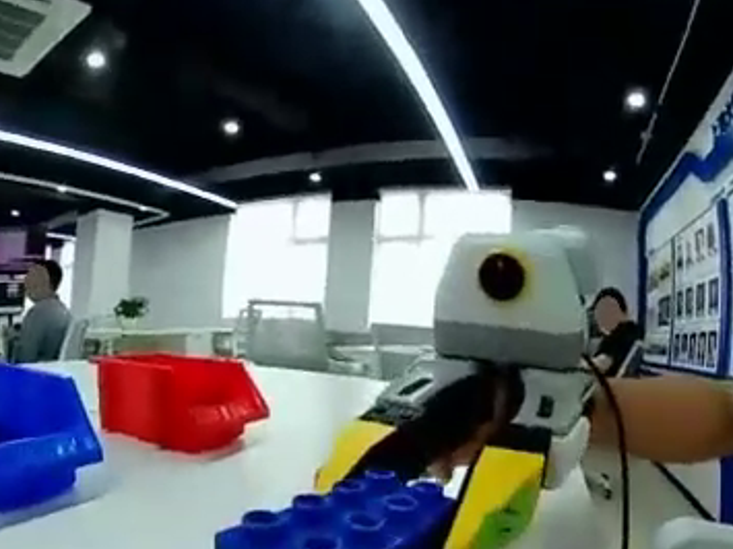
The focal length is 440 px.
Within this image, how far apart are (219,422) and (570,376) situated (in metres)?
0.307

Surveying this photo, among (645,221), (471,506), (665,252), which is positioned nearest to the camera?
(471,506)

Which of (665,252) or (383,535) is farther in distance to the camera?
(665,252)

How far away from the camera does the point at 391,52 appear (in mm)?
2476

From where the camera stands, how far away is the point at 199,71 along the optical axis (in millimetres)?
3030

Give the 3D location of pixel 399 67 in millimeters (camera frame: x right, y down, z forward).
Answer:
(231, -1383, 2643)

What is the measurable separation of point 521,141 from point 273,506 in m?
4.420

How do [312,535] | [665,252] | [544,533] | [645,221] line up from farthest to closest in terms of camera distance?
[645,221] → [665,252] → [544,533] → [312,535]

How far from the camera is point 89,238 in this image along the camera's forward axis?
5261 millimetres

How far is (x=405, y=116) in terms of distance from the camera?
12.866 feet

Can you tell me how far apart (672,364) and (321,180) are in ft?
14.170

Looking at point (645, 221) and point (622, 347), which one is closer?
point (622, 347)

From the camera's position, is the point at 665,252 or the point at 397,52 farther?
the point at 665,252

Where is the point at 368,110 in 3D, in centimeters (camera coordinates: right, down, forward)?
(3.9, -153.5, 385.2)

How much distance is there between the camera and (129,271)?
580.1cm

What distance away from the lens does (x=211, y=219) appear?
5.743 meters

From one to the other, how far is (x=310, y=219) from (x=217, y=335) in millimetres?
1958

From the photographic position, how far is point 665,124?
3.006 m

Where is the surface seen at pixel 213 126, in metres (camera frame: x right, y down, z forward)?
(-1.453, -1.532, 3.990)

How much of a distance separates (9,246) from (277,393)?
3.064 metres

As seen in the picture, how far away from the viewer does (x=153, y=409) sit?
1.177 feet

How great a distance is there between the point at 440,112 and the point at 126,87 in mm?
2529

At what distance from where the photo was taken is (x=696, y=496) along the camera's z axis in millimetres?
1881
